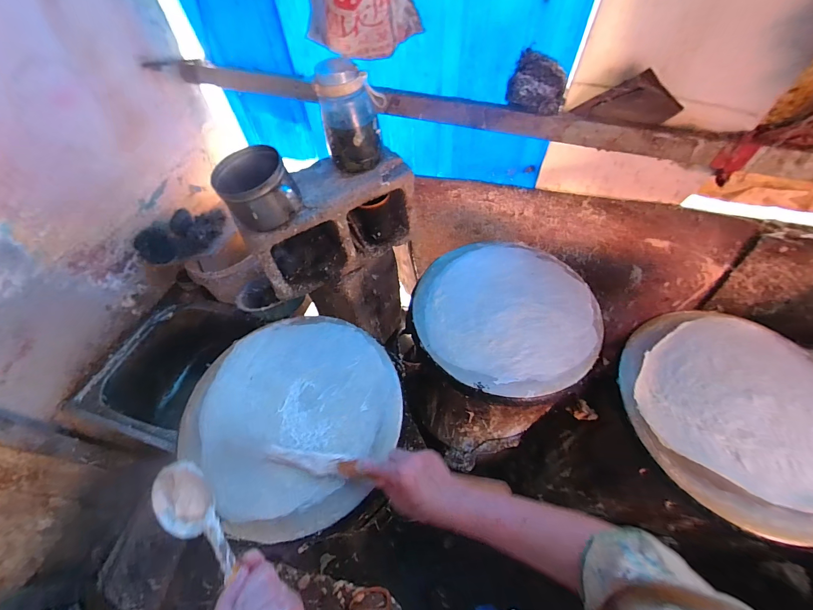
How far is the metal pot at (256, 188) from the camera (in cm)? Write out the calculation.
Edge pixels: (236, 151), (277, 228)
True span ≈ 16.7 cm
Span in the image = sqrt((277 - 236)^2 + (228 - 151)^2) = 87 px
Focal length ≈ 350 px
Distance from the camera = focal length * true span / span in the image = 350 * 16.7 / 87 = 67.2 cm
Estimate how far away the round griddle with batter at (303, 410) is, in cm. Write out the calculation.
Edge pixels: (290, 319), (290, 542)
True span ≈ 38.6 cm
Span in the image = 542 - 319 = 223 px
Distance from the camera = focal length * true span / span in the image = 350 * 38.6 / 223 = 60.6 cm
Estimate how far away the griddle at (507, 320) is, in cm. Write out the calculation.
Edge pixels: (411, 320), (602, 320)
True span ≈ 39.4 cm
Span in the image = 602 - 411 = 191 px
Distance from the camera = focal length * true span / span in the image = 350 * 39.4 / 191 = 72.2 cm
